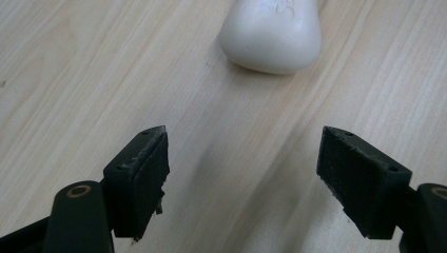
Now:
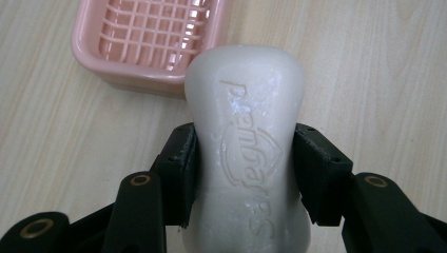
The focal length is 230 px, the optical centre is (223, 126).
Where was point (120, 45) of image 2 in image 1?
out of view
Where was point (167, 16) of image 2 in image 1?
out of view
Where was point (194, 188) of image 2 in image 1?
on the gripper
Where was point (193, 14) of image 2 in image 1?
out of view
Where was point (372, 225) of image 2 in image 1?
on the gripper
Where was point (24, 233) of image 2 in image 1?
on the gripper
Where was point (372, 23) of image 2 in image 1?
out of view
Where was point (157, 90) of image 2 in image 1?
out of view
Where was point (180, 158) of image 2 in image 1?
on the gripper
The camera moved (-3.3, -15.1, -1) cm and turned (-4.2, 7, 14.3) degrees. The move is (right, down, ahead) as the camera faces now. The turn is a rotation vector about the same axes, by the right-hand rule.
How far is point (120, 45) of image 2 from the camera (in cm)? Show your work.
In image 1: out of view, so can't triangulate
Depth by eye: about 14.7 cm
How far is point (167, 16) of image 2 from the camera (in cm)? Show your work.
In image 1: out of view, so can't triangulate
Depth by eye: about 15.0 cm
